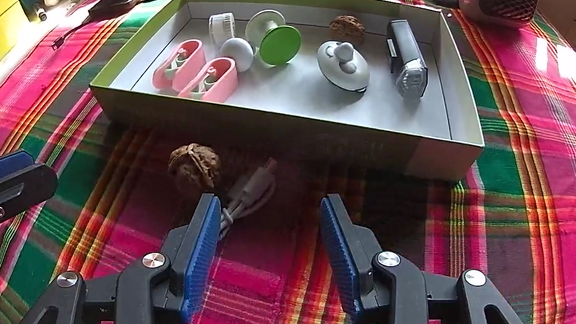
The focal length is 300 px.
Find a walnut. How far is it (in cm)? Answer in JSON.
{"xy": [195, 166], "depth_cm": 13.7}
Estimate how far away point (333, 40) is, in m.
0.229
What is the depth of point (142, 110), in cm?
17.6
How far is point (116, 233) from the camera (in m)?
0.146
